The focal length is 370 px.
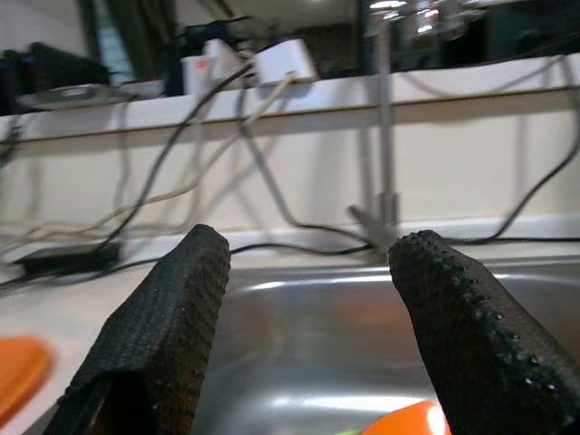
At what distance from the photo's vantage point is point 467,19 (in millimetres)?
249

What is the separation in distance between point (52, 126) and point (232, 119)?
0.283 meters

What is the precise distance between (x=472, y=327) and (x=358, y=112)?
46.8 cm

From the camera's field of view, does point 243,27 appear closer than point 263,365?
No

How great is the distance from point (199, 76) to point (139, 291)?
1.786ft

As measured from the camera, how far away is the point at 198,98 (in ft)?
1.614

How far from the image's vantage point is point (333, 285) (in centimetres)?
45.1

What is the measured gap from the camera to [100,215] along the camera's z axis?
1.880 ft

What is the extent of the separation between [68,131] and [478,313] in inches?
24.44

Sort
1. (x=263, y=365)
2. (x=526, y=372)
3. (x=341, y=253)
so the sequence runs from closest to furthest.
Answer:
(x=526, y=372) < (x=263, y=365) < (x=341, y=253)

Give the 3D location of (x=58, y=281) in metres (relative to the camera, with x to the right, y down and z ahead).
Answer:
(-0.331, 0.099, 0.512)

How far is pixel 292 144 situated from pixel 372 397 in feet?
1.161

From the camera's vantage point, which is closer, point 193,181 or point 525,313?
point 525,313

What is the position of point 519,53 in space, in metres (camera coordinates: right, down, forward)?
(0.308, -0.213, 0.482)

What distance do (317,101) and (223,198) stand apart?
20.4 centimetres

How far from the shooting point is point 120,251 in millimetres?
558

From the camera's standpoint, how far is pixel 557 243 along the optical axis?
0.481m

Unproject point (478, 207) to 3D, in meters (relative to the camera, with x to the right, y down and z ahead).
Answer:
(0.267, -0.006, 0.512)

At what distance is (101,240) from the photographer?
1.870ft

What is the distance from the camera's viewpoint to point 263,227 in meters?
0.561

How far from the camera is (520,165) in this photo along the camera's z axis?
492 mm

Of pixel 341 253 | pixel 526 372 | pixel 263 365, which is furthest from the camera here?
pixel 341 253
